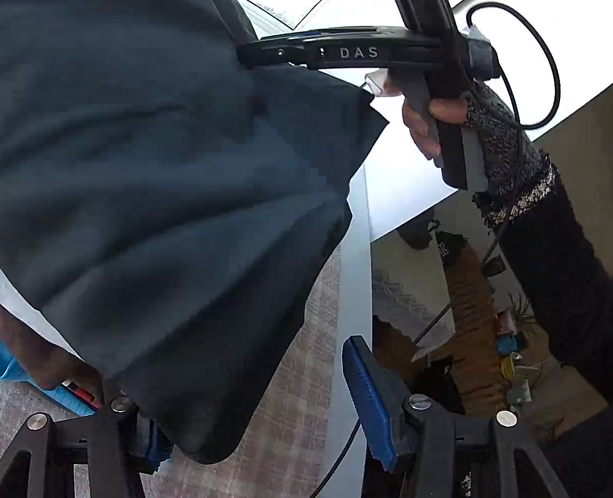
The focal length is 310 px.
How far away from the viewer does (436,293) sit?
1.087 m

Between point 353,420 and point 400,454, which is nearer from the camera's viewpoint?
point 400,454

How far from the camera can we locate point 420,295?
982 mm

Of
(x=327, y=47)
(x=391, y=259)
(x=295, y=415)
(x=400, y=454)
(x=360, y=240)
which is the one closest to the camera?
(x=400, y=454)

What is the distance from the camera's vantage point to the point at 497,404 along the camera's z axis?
127.0 cm

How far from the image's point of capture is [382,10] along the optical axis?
85.4 centimetres

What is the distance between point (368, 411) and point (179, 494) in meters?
0.187

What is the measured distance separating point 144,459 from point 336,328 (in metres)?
0.327

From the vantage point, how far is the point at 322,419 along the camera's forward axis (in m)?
0.289

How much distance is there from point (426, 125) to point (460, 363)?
5.780ft

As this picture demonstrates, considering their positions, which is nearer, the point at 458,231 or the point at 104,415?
the point at 104,415

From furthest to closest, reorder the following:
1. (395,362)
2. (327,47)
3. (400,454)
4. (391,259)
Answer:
(395,362) → (391,259) → (327,47) → (400,454)

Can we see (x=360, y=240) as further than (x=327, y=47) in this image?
Yes

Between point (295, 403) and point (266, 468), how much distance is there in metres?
0.074

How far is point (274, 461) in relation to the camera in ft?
0.752

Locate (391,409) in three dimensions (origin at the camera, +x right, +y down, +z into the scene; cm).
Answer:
(2.5, 4.5, 7.8)

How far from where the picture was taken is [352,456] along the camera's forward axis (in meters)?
0.289

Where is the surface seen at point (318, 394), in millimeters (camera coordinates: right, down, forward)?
(16, 153, 303)

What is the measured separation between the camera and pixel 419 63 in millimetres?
143

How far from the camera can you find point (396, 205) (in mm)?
550

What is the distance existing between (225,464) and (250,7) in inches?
52.67

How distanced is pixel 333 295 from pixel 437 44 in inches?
12.49

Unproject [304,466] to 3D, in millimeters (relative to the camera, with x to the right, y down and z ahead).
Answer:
(4, 209, 245)
